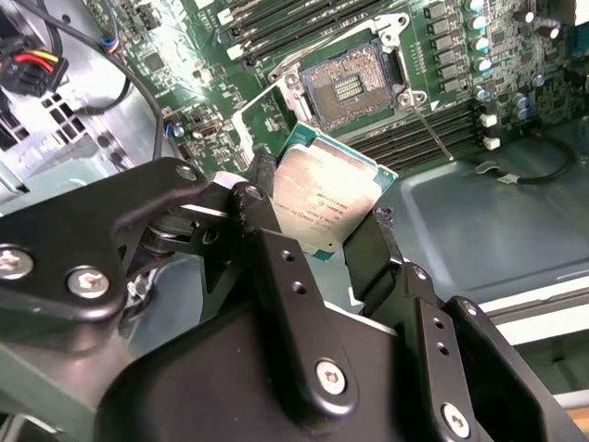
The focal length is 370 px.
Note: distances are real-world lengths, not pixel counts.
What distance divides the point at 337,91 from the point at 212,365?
243 millimetres

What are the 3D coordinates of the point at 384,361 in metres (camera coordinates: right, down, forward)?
(0.020, 0.032, 0.083)

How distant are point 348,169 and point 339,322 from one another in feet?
0.229

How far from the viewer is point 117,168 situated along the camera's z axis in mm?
237

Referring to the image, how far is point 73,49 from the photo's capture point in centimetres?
26.9

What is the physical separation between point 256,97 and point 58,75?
0.426ft

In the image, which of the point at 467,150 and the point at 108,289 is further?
the point at 467,150

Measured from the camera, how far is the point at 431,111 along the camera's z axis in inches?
11.00

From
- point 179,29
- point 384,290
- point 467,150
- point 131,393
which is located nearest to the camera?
point 131,393

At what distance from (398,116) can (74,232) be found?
25.8cm

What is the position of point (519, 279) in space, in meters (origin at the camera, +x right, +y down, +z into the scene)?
(0.125, 0.033, 0.203)

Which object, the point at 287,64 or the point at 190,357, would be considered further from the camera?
the point at 287,64

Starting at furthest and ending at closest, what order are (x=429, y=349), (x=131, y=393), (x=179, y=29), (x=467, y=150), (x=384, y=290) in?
(x=467, y=150) → (x=179, y=29) → (x=384, y=290) → (x=429, y=349) → (x=131, y=393)

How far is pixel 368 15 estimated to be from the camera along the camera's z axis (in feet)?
0.787

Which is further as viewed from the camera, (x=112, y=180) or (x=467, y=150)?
(x=467, y=150)

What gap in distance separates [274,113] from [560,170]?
0.671 ft

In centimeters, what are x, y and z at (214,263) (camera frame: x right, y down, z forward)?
(-2.4, 1.3, 11.1)

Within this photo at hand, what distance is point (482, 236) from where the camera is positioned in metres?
0.240

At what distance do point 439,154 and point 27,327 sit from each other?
0.982 feet

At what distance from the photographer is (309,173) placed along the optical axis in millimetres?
140

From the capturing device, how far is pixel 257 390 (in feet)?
0.203

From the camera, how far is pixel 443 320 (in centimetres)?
9.9

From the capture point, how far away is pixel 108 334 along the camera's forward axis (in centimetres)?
6.3
